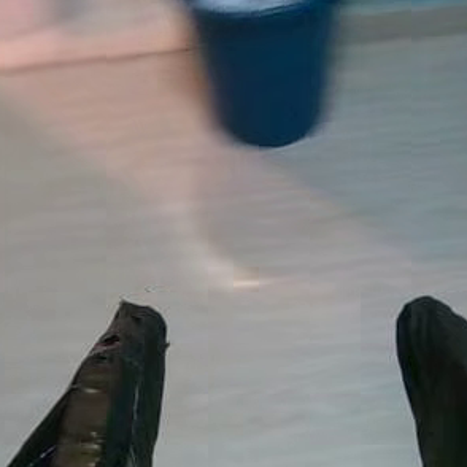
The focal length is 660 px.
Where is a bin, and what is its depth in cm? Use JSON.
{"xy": [262, 19], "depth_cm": 87.7}
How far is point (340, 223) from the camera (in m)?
0.99
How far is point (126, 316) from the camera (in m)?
0.10
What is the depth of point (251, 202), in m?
1.04
